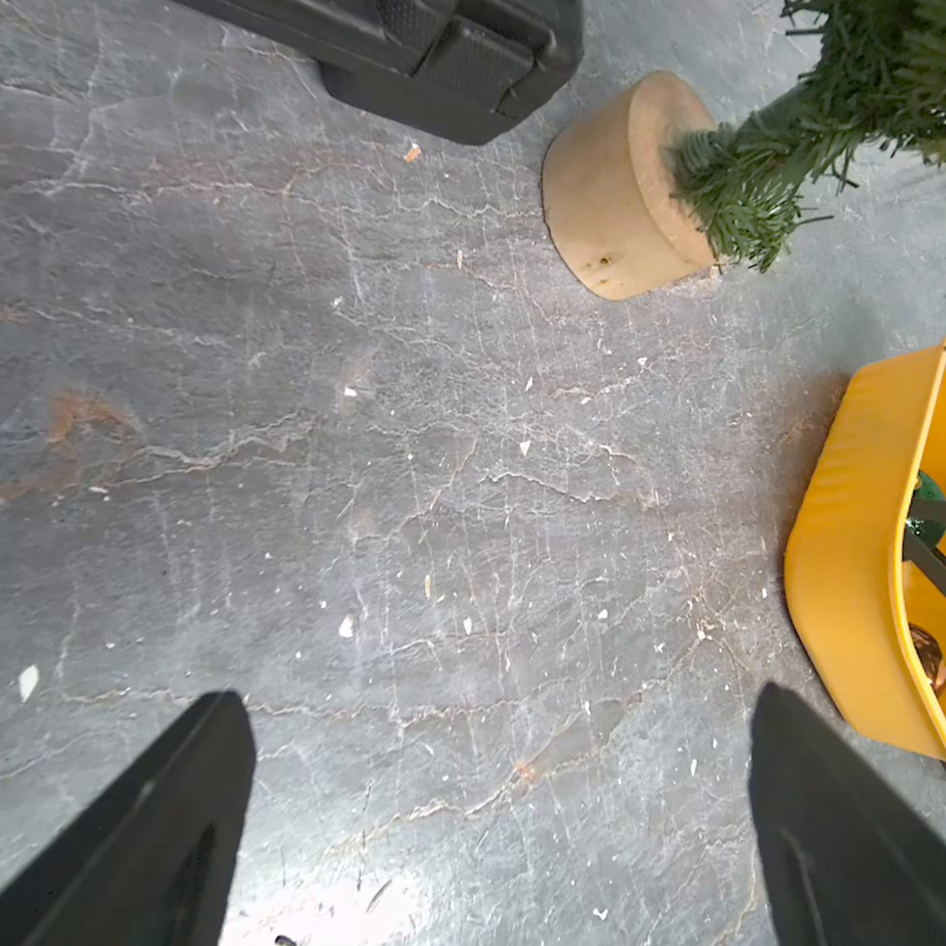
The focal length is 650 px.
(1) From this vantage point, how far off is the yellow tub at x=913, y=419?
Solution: 387 mm
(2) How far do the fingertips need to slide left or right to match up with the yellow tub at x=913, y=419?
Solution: right 257 mm
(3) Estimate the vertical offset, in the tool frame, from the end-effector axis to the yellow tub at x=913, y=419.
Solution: down 86 mm
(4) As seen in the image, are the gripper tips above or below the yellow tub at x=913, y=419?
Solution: below
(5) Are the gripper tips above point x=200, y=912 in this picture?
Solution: yes
